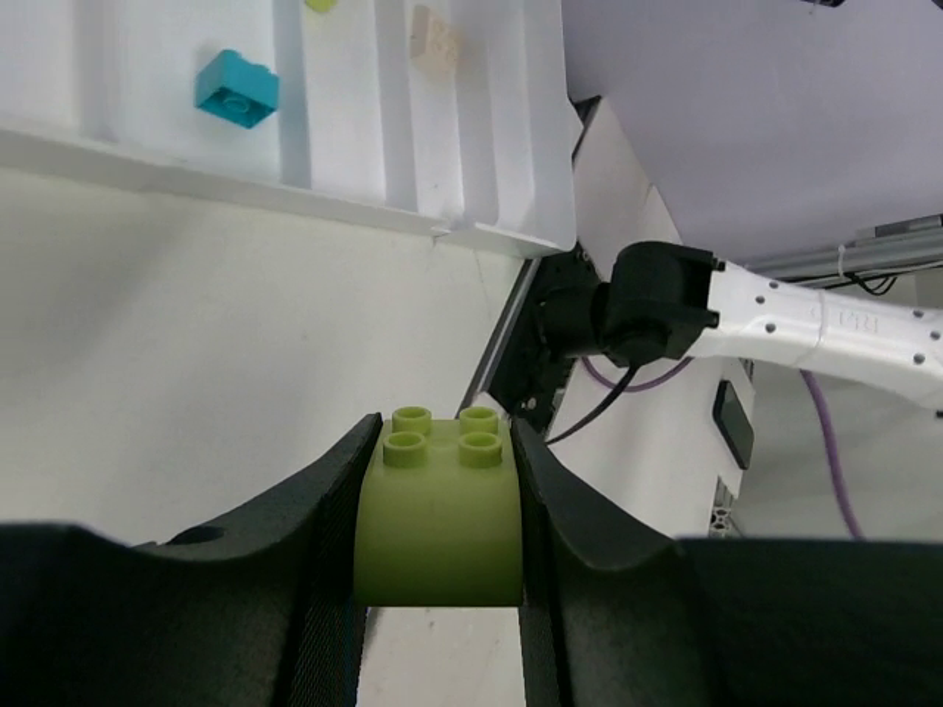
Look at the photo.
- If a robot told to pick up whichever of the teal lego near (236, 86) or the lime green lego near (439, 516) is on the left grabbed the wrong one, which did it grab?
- The lime green lego
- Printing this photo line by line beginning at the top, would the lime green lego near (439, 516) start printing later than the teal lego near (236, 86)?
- Yes
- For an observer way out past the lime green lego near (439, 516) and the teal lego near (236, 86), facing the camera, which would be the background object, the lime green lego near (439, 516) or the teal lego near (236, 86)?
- The lime green lego
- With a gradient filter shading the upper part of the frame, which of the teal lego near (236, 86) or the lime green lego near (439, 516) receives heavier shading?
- The teal lego
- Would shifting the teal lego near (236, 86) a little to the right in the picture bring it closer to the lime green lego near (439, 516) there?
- Yes
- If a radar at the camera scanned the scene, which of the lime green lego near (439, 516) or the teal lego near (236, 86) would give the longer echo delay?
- The teal lego
